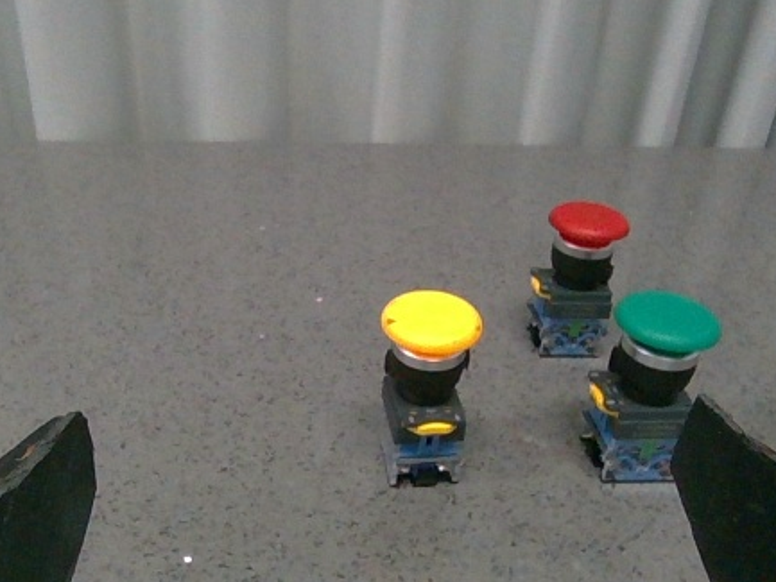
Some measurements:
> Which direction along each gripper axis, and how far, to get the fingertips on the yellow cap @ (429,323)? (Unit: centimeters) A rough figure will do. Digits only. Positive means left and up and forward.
[-4, -8, 15]
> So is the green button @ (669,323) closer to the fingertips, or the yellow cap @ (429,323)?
yellow cap
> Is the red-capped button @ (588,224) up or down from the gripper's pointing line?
down
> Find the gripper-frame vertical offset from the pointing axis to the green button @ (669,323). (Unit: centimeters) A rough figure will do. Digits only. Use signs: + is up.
-8
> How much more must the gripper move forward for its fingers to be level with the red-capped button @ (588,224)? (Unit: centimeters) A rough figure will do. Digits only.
24
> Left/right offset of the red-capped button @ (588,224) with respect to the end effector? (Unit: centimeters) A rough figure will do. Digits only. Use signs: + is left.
-13
